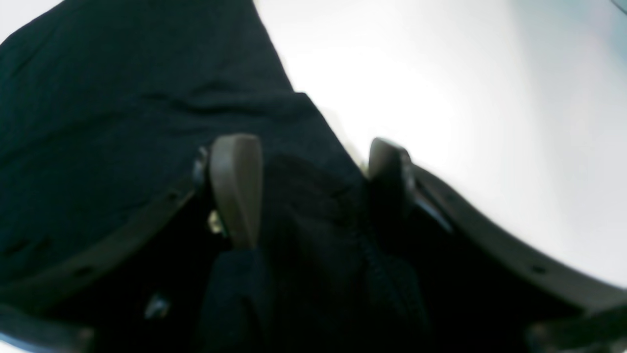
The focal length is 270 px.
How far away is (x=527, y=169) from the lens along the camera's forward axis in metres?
0.12

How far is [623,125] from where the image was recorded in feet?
0.39
